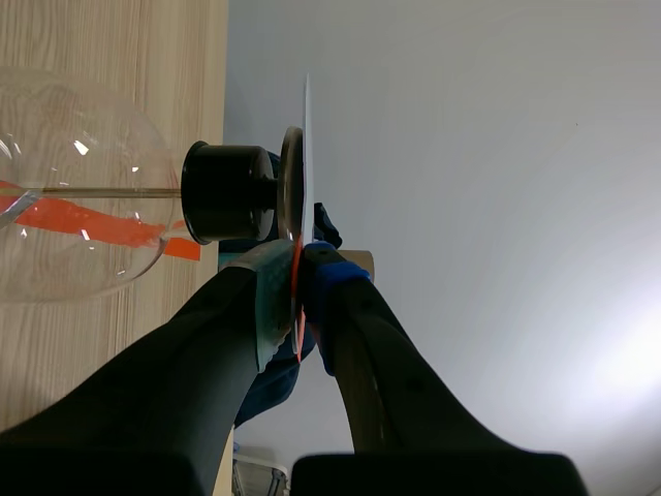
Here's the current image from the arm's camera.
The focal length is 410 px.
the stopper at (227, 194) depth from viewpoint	140 millimeters
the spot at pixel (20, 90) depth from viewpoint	212 millimeters
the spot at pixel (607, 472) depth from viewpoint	1942 millimeters
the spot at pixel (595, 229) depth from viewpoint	1109 millimeters
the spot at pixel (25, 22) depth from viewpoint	216 millimeters
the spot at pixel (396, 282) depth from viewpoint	1246 millimeters
